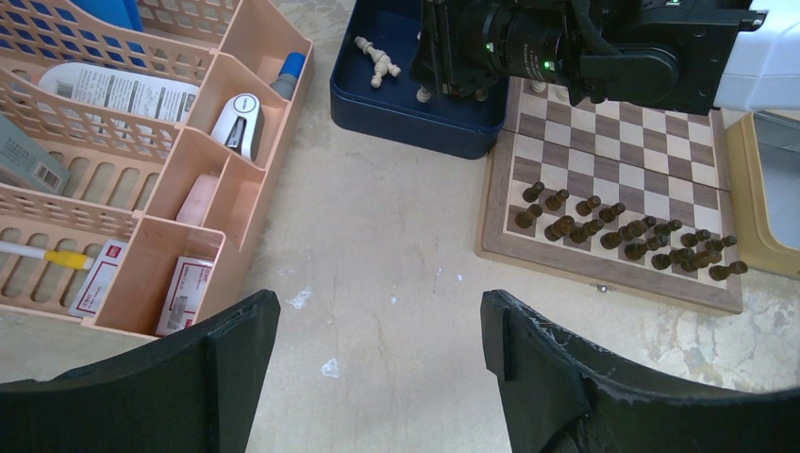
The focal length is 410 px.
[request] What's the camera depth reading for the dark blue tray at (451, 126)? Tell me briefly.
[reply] About 41.1 cm from the camera.
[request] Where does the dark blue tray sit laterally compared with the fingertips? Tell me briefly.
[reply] Close to 5.4 cm to the right.
